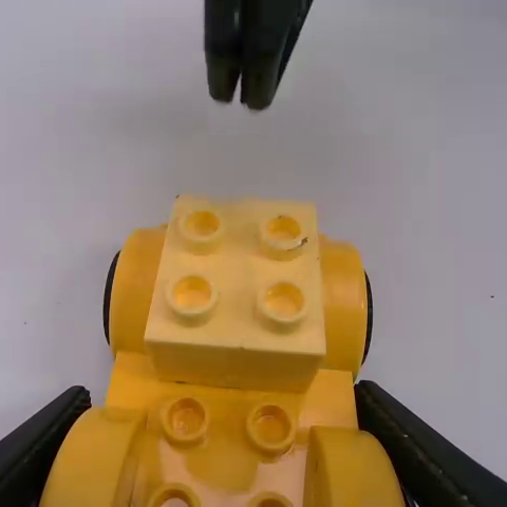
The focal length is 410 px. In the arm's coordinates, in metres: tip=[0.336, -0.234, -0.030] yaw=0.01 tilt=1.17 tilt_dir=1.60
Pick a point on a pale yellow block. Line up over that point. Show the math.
Pale yellow block: pixel (236, 290)
Going straight down, the gripper lands at: (220, 407)
Error right in the picture ≈ 0.005 m
Error up in the picture ≈ 0.009 m
Picture right, in the arm's axes = (cos(yaw), sin(yaw)) = (cos(0.01), sin(0.01)) = (1.000, 0.010)
Picture up, in the arm's axes = (-sin(yaw), cos(yaw)) = (-0.010, 1.000)
Move = error right · picture right + error up · picture up = 0.005 · (1.000, 0.010) + 0.009 · (-0.010, 1.000) = (0.005, 0.009) m
Target = tip + move = (0.336, -0.234) + (0.005, 0.009) = (0.341, -0.225) m
Length of the move = √(0.005² + 0.009²) = 0.010 m
Lined up before the move (within 0.02 m)? 0.010 < 0.02, so yes
